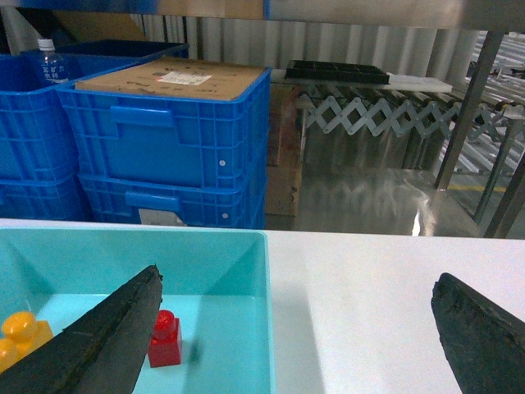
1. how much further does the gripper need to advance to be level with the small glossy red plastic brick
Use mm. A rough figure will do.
135mm
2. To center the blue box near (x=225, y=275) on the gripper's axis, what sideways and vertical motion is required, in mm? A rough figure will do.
64mm to the left, 212mm down
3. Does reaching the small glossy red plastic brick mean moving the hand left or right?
left
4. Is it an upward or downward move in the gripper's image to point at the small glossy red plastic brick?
down
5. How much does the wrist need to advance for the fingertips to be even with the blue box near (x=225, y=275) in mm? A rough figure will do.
236mm
